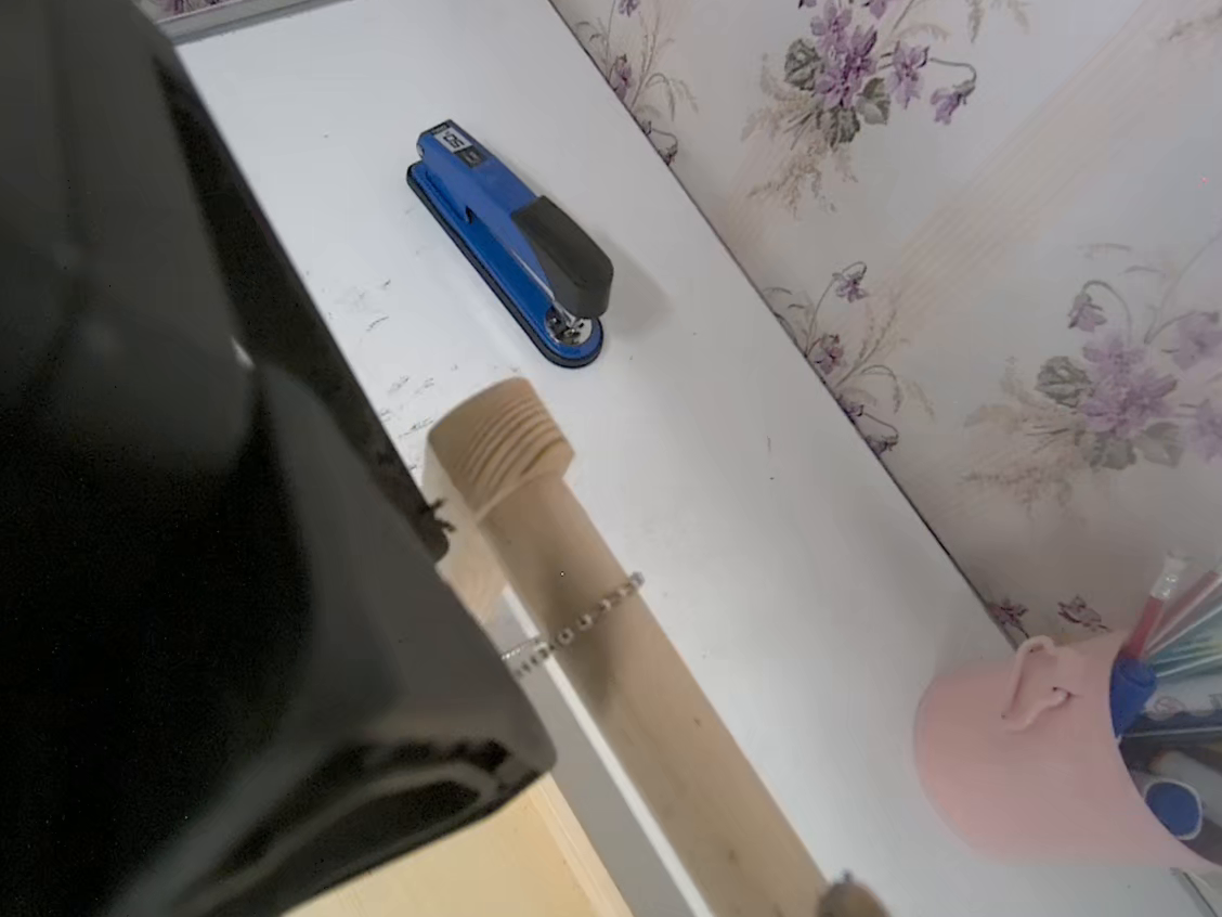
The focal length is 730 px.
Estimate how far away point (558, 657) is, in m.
0.12
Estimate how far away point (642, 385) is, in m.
0.43
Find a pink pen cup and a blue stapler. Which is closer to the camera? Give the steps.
Pink pen cup: pixel (1022, 766), depth: about 32.4 cm
Blue stapler: pixel (537, 260), depth: about 39.3 cm
Comparison: 32.4 < 39.3
Answer: pink pen cup
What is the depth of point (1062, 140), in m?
0.33
